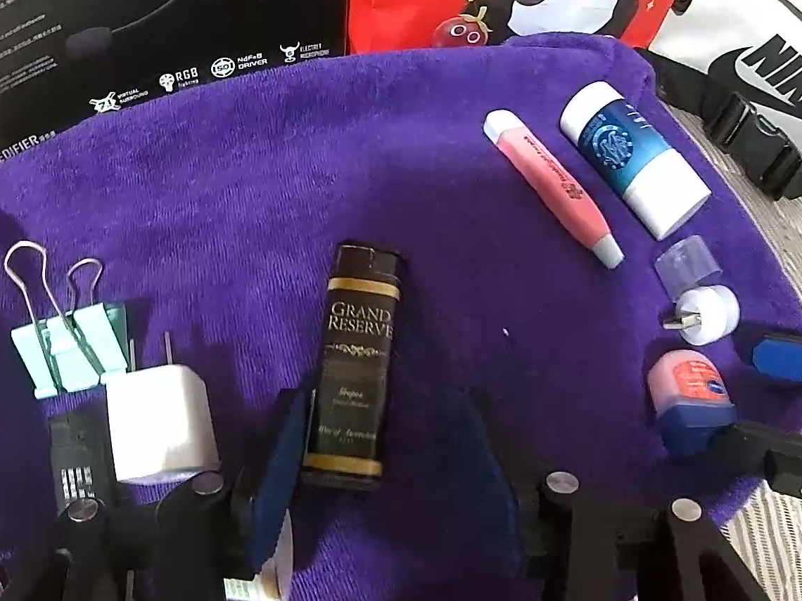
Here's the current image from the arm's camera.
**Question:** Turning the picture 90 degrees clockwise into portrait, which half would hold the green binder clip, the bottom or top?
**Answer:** top

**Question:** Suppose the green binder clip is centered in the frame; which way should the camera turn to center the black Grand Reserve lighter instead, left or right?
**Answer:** right

